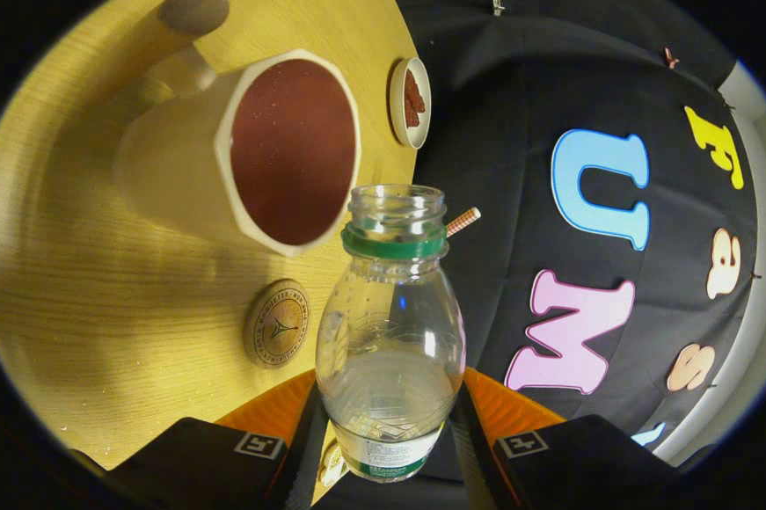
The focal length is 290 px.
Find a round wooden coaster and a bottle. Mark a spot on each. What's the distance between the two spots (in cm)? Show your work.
Round wooden coaster: at (276, 324), depth ≈ 22.8 cm
Bottle: at (390, 356), depth ≈ 9.0 cm
Offset in the image plane ≈ 10.4 cm
Depth offset = 22.8 - 9.0 = 13.8 cm
Distance = √(offset in the image plane² + depth offset²) = √(10.4² + 13.8²) = 17.3 cm
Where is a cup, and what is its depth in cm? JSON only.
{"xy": [210, 156], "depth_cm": 5.2}
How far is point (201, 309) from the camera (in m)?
0.15
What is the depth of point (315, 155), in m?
0.12
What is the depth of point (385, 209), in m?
0.09
